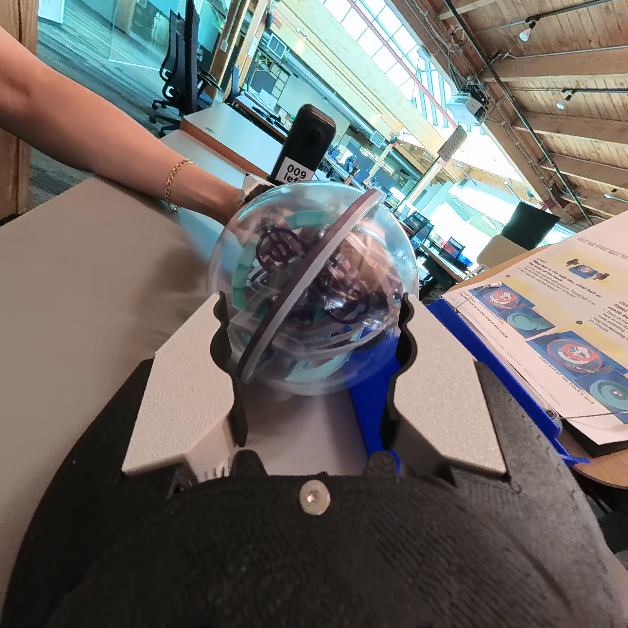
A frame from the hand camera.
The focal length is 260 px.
From this vantage point, how far off is the illustrated sheet at x=543, y=322?
38.0 centimeters.
The point at x=287, y=260 is less than 6.5 centimeters from camera, true?
No.
Find the distance between the point at x=624, y=476 and the camera.
25.5 centimeters.
what is distance of the grey counter at x=85, y=271 to the camera
20.3 centimeters.
How far is the point at x=136, y=263 from the grey counter at x=85, y=271?
4.4 centimeters.
Farther one, the point at x=533, y=26 or the point at x=510, y=236?
The point at x=533, y=26.
What's the camera's distance to the point at x=552, y=58?
352.0 centimeters.
How far away does the point at x=140, y=79 sit from the point where this was shot?
396.8 centimeters.
